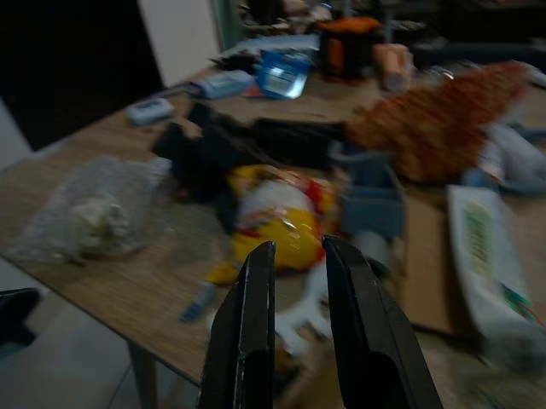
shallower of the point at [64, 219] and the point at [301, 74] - the point at [64, 219]
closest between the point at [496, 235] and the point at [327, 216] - the point at [496, 235]
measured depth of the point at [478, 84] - 28.3 centimetres
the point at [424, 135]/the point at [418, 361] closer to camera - the point at [418, 361]
